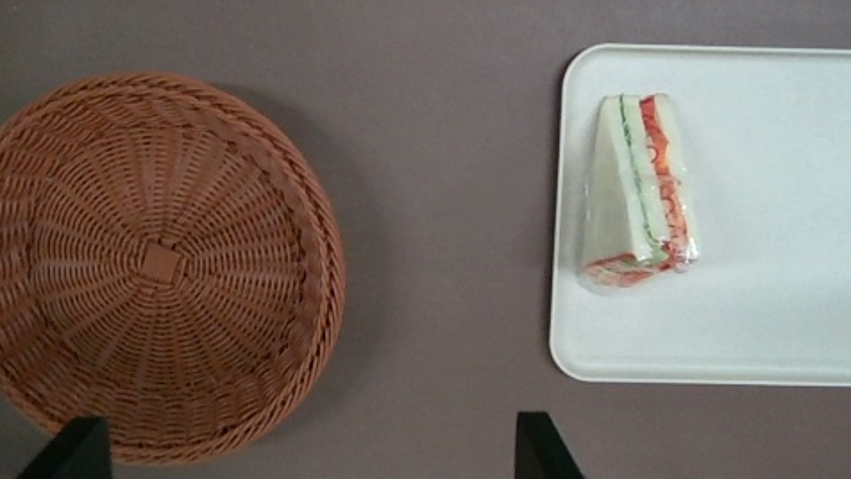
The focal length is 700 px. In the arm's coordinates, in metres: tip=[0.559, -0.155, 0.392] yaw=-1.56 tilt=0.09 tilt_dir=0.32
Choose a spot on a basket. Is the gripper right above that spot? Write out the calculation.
Basket: pixel (147, 263)
Where the gripper would land: (402, 214)
Offset right in the image: about -0.199 m
Offset up in the image: about -0.037 m
Image right, in the arm's axes = (cos(yaw), sin(yaw)) = (cos(-1.56), sin(-1.56)) = (0.011, -1.000)
Image up, in the arm's axes = (-sin(yaw), cos(yaw)) = (1.000, 0.011)
Move = offset right * image right + offset up * image up = -0.199 * (0.011, -1.000) + (-0.037) * (1.000, 0.011) = (-0.039, 0.199) m
Goal = tip + move = (0.559, -0.155) + (-0.039, 0.199) = (0.520, 0.044) m
Length of the move = sqrt((-0.039)^2 + 0.199^2) = 0.203 m
Lined up (within 0.02 m)? 0.203 >= 0.02, so no
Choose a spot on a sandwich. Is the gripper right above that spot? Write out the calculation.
Sandwich: pixel (639, 193)
Where the gripper would land: (402, 214)
Offset right in the image: about 0.164 m
Offset up in the image: about 0.021 m
Image right, in the arm's axes = (cos(yaw), sin(yaw)) = (cos(-1.56), sin(-1.56)) = (0.011, -1.000)
Image up, in the arm's axes = (-sin(yaw), cos(yaw)) = (1.000, 0.011)
Move = offset right * image right + offset up * image up = 0.164 * (0.011, -1.000) + 0.021 * (1.000, 0.011) = (0.023, -0.164) m
Goal = tip + move = (0.559, -0.155) + (0.023, -0.164) = (0.582, -0.319) m
Length of the move = sqrt(0.023^2 + (-0.164)^2) = 0.166 m
Lined up (within 0.02 m)? 0.166 >= 0.02, so no
